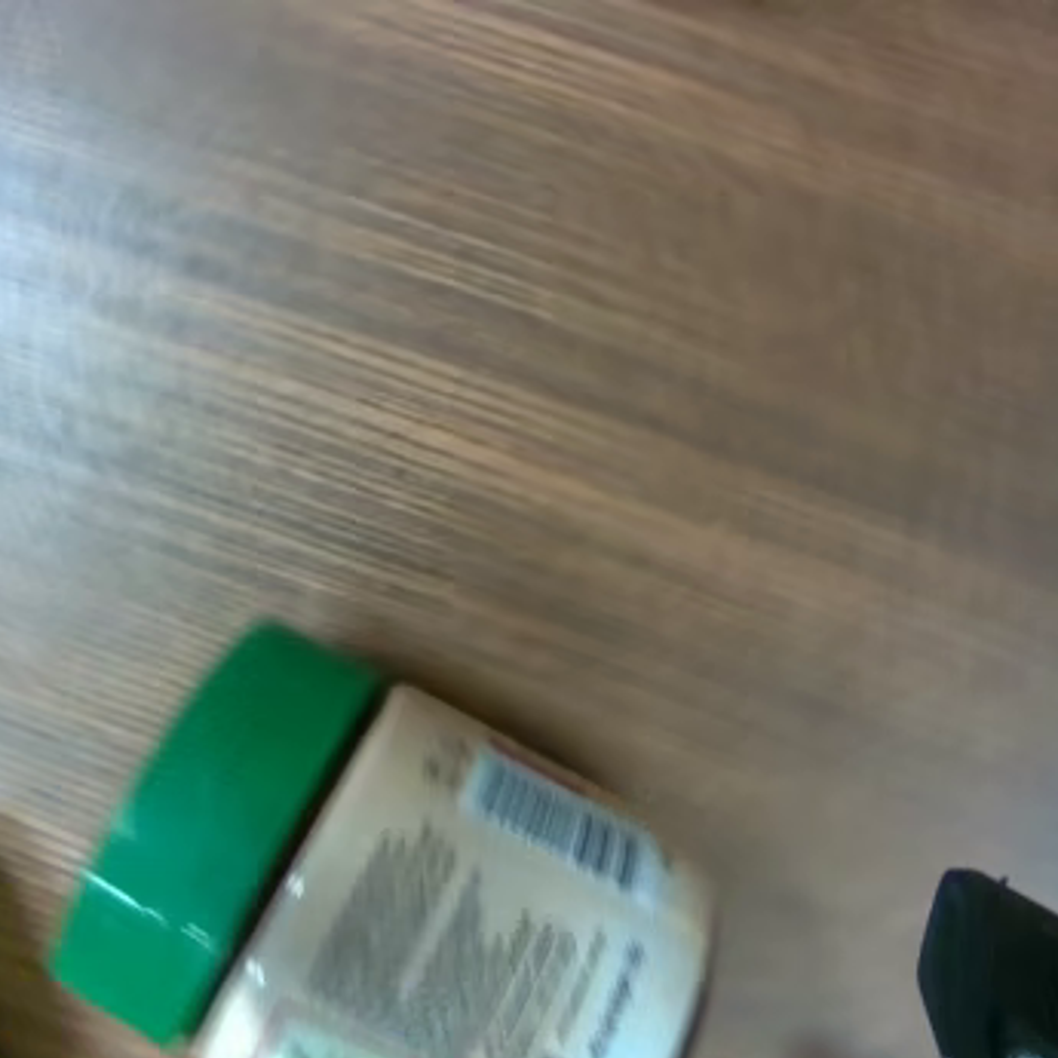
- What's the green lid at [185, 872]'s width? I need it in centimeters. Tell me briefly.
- The true width of the green lid at [185, 872] is 2.2cm.
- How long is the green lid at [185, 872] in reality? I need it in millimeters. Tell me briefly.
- The estimated length of the green lid at [185, 872] is 59mm.
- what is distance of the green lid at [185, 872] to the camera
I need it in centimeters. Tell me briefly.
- From the viewpoint of this photo, the green lid at [185, 872] is 13.0cm away.
